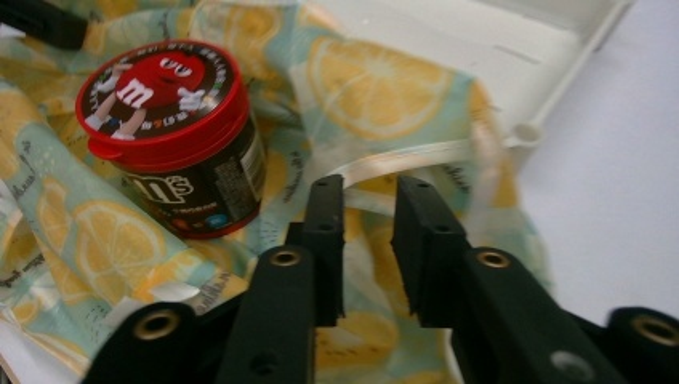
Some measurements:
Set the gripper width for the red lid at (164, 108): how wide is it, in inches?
~2.3 in
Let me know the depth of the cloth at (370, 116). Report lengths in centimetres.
~14.6 cm
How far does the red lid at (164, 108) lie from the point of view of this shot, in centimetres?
~13.0 cm
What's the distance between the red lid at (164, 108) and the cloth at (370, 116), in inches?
~3.2 in
